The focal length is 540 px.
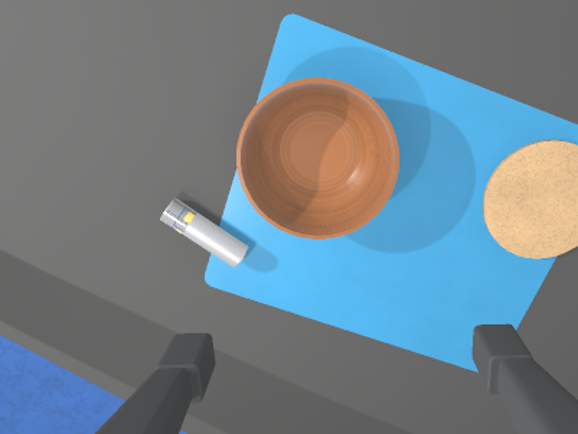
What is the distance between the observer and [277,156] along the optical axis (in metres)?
0.418

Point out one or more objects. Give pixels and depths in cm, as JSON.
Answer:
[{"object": "battery", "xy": [203, 232], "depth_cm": 42.7}, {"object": "bowl", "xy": [317, 157], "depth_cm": 41.8}, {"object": "coaster", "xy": [545, 199], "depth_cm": 41.2}]

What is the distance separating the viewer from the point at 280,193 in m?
0.417

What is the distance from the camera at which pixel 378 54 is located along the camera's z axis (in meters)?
0.395

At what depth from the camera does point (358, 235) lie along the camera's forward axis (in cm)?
43.9

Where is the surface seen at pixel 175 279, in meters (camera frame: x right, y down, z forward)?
(-0.096, 0.053, 0.465)

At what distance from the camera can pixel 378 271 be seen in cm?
44.7

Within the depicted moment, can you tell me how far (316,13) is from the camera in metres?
0.391

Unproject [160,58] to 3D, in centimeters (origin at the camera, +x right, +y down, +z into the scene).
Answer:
(-9.3, -11.6, 41.0)

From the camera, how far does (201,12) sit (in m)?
0.398

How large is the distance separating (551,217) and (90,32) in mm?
377

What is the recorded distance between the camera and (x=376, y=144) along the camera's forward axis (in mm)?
398
